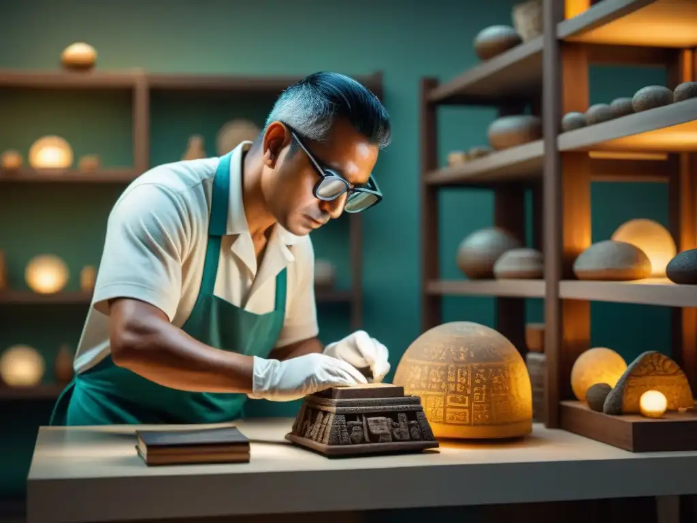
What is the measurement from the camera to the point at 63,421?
95.0 inches

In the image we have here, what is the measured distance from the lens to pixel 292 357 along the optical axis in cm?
239

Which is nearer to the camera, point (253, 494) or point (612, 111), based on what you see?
point (253, 494)

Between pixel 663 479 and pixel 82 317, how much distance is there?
324cm

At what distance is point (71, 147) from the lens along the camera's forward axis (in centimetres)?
439

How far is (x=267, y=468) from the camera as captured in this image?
1588mm

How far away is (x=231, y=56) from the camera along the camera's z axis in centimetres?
448

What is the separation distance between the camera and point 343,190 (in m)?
1.90

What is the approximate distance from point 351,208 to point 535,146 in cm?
76

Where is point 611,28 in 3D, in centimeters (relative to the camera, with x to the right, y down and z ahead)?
(63, -56, 219)

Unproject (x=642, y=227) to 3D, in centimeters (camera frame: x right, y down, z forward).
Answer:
(80, -9, 247)

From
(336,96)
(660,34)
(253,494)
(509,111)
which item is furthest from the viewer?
(509,111)

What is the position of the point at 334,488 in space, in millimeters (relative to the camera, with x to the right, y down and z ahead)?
(-24, 394, 1578)

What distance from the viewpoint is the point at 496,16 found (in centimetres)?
467

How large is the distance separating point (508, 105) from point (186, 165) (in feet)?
6.21

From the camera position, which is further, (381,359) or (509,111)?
(509,111)

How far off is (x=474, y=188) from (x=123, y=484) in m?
2.59

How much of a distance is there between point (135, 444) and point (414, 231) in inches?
114

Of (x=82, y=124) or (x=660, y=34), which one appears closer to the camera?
(x=660, y=34)

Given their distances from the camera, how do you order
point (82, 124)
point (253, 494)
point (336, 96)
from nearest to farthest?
point (253, 494)
point (336, 96)
point (82, 124)

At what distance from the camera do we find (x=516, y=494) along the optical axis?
65.0 inches

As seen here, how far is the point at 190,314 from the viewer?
216 centimetres

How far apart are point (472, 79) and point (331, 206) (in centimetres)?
159
